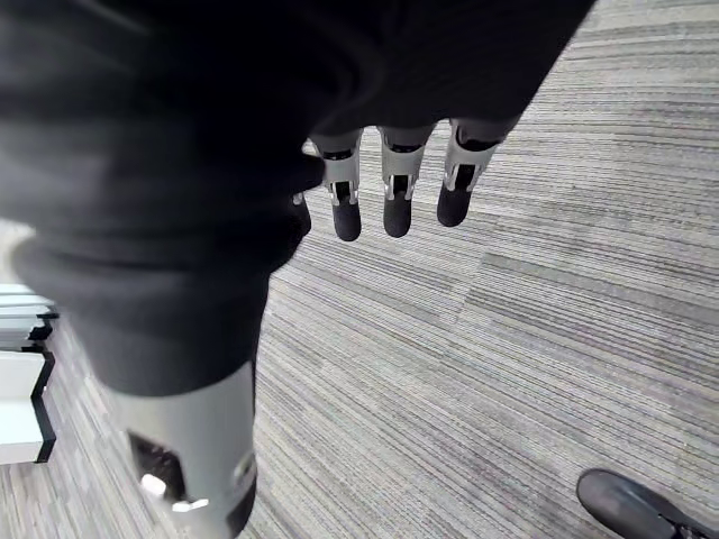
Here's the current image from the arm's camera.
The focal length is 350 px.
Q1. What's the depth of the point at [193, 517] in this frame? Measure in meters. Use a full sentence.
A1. From the viewpoint of this photo, the point at [193, 517] is 0.089 m away.

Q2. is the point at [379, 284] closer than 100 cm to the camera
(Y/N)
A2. Y.

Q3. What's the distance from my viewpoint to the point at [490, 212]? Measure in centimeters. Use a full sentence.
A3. From where the picture was taken, the point at [490, 212] is about 62.3 cm away.

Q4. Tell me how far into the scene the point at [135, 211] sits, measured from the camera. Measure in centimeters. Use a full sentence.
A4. The point at [135, 211] appears at a camera distance of 5.1 cm.

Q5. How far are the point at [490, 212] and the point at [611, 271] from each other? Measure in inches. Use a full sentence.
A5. The estimated distance from the point at [611, 271] to the point at [490, 212] is 7.9 in.

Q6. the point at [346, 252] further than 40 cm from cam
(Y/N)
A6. Y.

